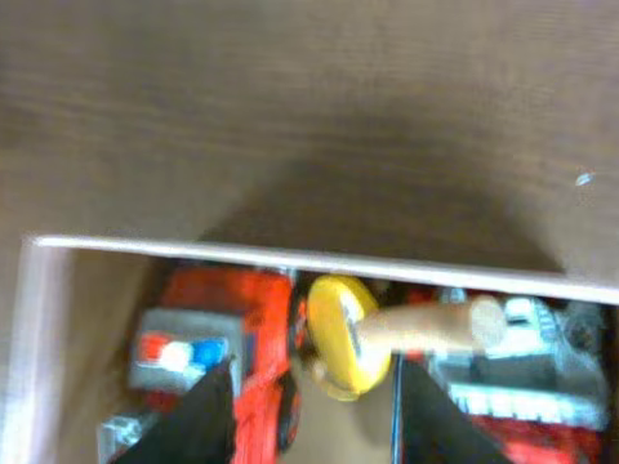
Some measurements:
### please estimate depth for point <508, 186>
About 198 millimetres

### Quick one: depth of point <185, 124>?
About 230 millimetres

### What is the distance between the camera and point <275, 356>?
About 171 millimetres

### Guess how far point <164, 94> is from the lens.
About 233 millimetres

